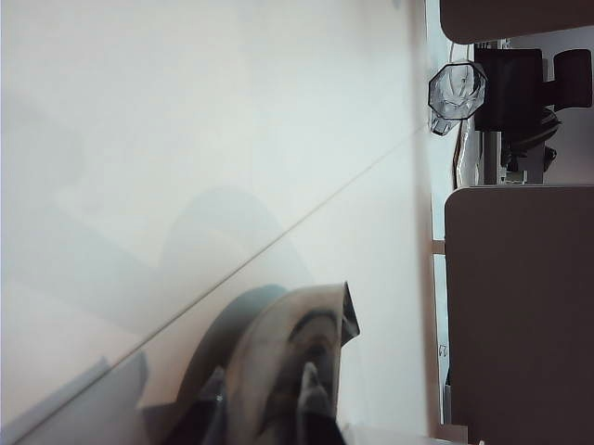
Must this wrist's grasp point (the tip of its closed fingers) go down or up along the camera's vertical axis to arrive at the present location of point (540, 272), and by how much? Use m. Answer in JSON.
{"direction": "down", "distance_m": 0.032}

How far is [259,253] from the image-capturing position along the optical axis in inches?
8.58

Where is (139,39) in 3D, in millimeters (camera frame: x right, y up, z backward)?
(-57, 63, -146)

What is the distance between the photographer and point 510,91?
2.126 metres

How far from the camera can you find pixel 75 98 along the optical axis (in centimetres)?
12.5

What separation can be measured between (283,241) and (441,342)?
0.612 meters

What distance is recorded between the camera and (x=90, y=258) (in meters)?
0.131

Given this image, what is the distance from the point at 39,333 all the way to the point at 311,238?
17.6cm

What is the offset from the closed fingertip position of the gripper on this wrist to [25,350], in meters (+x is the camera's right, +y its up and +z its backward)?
(-0.066, 0.004, -0.019)

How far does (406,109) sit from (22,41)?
445mm

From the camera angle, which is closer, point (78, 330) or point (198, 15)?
point (78, 330)

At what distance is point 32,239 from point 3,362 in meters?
0.032

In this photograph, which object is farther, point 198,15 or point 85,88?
point 198,15

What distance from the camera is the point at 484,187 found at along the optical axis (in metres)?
0.612

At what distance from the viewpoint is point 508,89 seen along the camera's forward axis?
83.80 inches

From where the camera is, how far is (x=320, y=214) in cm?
28.7

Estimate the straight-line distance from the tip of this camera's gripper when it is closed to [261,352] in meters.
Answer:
0.068

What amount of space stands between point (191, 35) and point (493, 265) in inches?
23.29

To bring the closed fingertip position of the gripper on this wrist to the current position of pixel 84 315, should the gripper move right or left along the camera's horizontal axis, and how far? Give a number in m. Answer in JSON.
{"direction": "left", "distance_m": 0.058}

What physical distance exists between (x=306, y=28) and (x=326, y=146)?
0.075 metres

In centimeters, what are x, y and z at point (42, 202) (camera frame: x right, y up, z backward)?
(-7.2, 0.6, -11.7)

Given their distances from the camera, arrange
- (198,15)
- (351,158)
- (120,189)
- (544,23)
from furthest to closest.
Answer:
(544,23), (351,158), (198,15), (120,189)

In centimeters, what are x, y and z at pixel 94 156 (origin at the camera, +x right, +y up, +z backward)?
(-6.5, 2.1, -13.1)

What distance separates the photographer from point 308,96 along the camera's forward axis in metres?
0.265

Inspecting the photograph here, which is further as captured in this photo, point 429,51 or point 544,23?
point 429,51

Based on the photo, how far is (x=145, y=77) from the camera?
0.148 metres

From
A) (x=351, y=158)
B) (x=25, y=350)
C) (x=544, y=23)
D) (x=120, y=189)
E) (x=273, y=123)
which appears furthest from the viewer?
(x=544, y=23)
